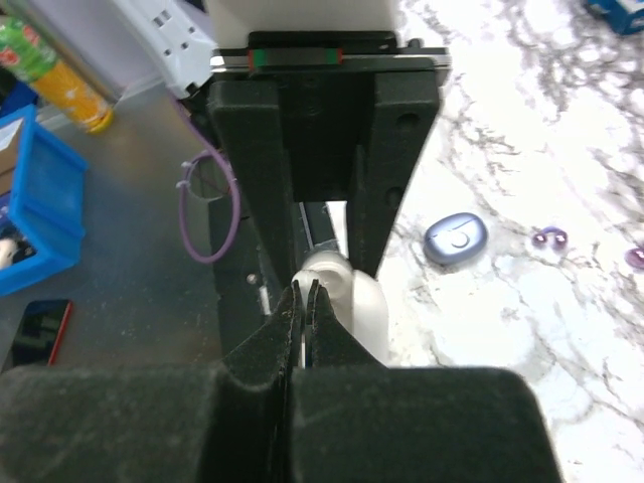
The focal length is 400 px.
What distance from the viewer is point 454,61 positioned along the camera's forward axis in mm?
531

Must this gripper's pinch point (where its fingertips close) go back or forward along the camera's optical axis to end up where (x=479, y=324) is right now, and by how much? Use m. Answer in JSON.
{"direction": "forward", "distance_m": 0.229}

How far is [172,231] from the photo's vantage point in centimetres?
53.4

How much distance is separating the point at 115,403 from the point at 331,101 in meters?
0.12

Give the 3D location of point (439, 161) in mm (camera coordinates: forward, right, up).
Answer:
(470, 136, 98)

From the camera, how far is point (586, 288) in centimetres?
36.5

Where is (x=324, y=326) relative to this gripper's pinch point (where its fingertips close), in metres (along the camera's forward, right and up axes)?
(-0.047, 0.006, -0.002)

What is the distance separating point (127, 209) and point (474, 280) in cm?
48.4

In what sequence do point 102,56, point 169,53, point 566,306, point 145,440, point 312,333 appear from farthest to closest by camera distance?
point 102,56
point 169,53
point 566,306
point 312,333
point 145,440

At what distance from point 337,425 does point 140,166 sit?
663 mm

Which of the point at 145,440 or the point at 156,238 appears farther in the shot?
the point at 156,238

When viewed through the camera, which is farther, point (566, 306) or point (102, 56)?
point (102, 56)

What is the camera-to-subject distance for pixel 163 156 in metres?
0.61

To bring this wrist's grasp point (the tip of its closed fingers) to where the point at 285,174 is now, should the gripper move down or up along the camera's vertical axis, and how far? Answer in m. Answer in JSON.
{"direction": "up", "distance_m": 0.044}

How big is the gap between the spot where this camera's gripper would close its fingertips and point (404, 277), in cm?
28.6

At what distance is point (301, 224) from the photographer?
487 mm

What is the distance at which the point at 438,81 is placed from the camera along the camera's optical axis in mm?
125

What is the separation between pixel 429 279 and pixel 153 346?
32.7 cm

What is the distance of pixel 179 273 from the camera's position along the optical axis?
500mm

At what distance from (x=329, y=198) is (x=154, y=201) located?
1.442 ft

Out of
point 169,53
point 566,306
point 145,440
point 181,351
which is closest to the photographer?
point 145,440

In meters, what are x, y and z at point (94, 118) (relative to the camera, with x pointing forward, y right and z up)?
(0.664, -0.392, 0.213)

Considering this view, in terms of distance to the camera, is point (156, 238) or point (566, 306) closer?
point (566, 306)

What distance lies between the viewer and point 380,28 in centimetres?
12.6

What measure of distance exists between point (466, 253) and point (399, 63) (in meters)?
0.30

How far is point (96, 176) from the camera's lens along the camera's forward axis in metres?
0.63

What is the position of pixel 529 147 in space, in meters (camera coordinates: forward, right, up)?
(0.444, 0.232, 0.109)
